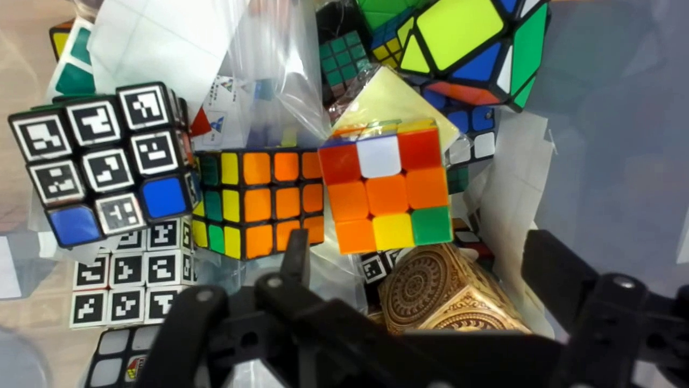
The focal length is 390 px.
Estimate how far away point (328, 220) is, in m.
0.232
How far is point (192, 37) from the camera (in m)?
0.199
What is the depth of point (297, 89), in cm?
22.4
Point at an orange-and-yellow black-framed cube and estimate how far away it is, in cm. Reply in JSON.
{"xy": [264, 199], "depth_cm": 19.4}
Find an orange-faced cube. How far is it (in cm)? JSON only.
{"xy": [388, 196], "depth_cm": 18.7}
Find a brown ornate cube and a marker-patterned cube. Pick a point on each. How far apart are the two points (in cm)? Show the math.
Brown ornate cube: at (430, 285), depth ≈ 22.8 cm
Marker-patterned cube: at (102, 161), depth ≈ 15.2 cm
Gap in the image plane ≈ 15.7 cm
Depth gap = 22.8 − 15.2 = 7.6 cm
Straight-line distance = √(gap in the image plane² + depth gap²) = √(15.7² + 7.6²) = 17.4 cm
